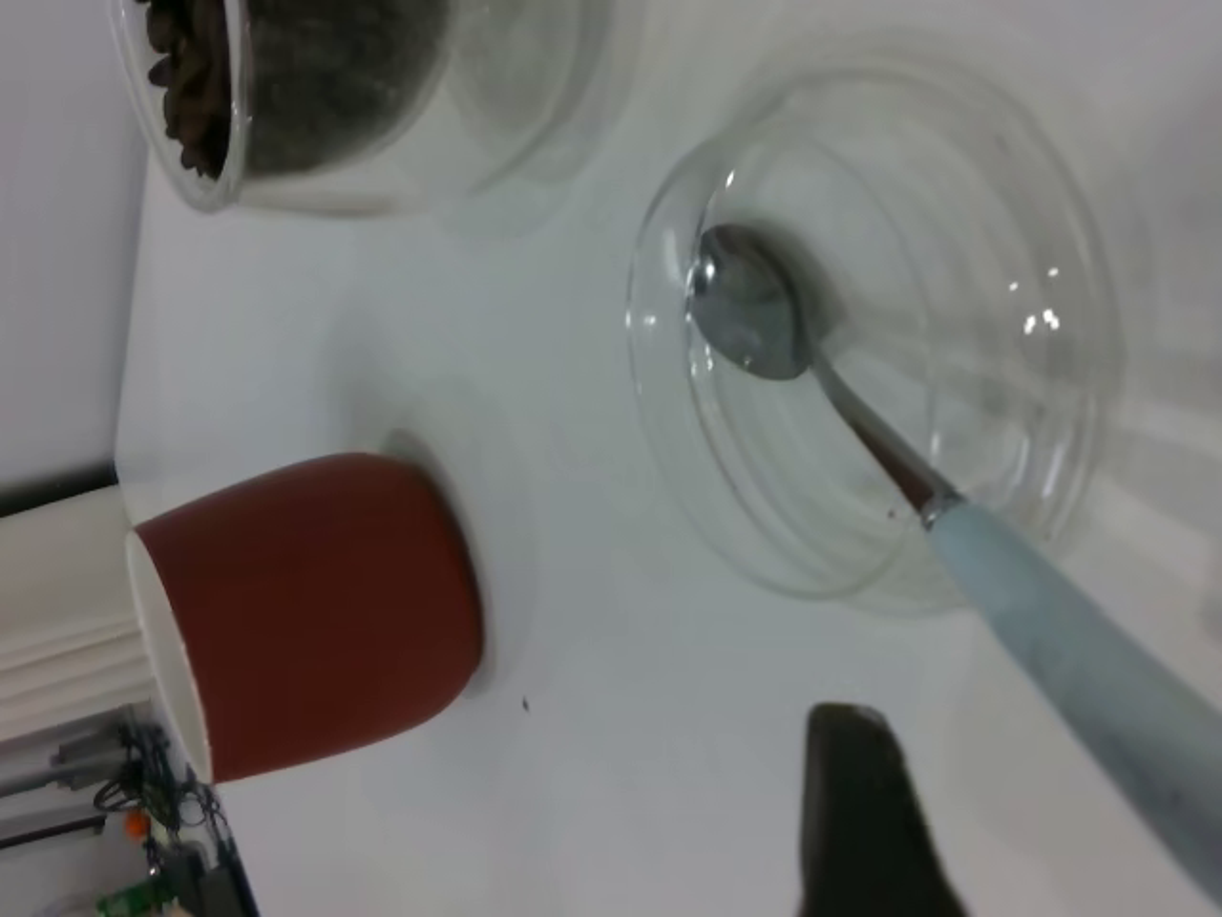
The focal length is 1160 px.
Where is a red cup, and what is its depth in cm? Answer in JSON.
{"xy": [308, 597], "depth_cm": 33.2}
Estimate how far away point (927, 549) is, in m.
0.188
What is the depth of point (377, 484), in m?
0.357
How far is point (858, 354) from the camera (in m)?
0.190
